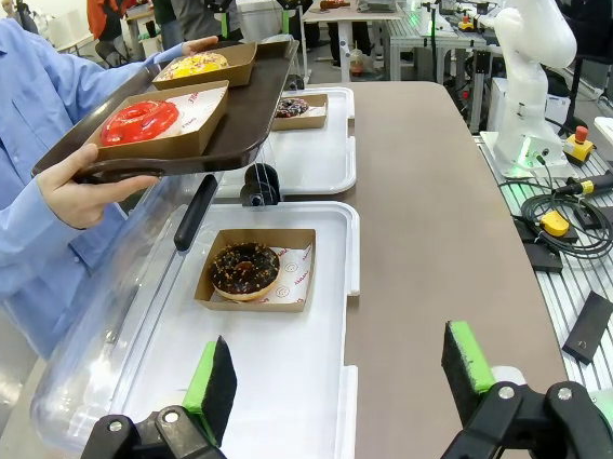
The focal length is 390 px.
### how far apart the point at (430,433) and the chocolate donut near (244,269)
30.0 cm

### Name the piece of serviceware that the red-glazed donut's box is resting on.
A dark brown tray

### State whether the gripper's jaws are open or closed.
Open

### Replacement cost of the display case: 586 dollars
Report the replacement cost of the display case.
The display case costs 586 dollars to replace.

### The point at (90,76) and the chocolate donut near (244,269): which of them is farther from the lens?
the point at (90,76)

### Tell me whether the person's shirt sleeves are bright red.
No, they're blue.

